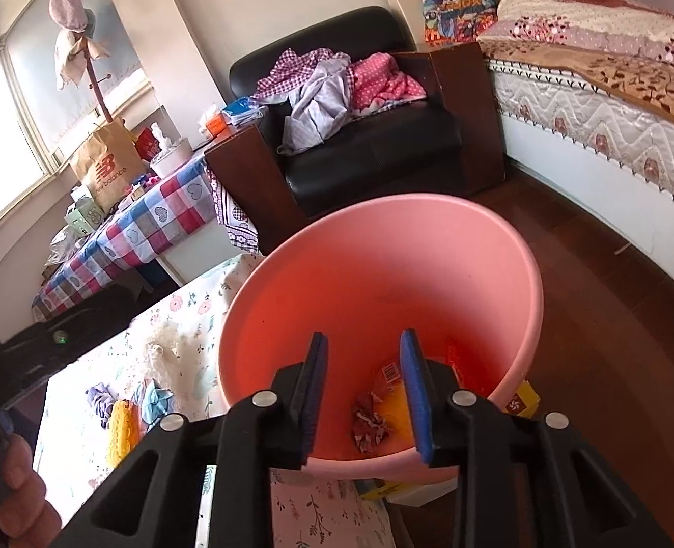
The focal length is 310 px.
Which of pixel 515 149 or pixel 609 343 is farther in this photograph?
pixel 515 149

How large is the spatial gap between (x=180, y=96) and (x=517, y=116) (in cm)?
143.4

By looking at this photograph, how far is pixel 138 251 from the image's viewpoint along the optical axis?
38.64 inches

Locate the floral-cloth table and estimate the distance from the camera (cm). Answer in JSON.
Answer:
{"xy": [199, 306], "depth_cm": 34.4}

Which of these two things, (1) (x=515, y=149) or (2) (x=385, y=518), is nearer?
(2) (x=385, y=518)

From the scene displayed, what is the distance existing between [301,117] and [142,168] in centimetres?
88.3

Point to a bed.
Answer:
(642,92)

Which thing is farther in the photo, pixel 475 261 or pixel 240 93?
pixel 240 93

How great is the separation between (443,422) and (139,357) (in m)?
0.39

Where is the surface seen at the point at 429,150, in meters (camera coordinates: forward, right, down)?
(0.879, 0.281, -0.378)

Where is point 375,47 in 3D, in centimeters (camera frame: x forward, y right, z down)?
(109.7, 14.9, -98.0)

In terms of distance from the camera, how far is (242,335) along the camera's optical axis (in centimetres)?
23.9

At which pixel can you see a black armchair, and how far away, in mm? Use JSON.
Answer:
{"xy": [367, 148], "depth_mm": 884}

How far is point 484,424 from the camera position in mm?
67

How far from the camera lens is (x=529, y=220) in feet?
2.73

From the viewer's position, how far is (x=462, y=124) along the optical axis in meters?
0.86

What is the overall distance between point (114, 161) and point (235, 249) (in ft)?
2.52

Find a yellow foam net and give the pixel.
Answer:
[120,426]

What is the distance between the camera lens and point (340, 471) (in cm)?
12.2

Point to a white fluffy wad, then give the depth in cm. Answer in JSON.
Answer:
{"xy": [164, 347], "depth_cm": 27.7}

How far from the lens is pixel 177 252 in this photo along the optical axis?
41.85 inches

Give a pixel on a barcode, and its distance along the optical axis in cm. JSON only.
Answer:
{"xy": [390, 372], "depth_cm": 34.5}

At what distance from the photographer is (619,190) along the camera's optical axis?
50.2cm
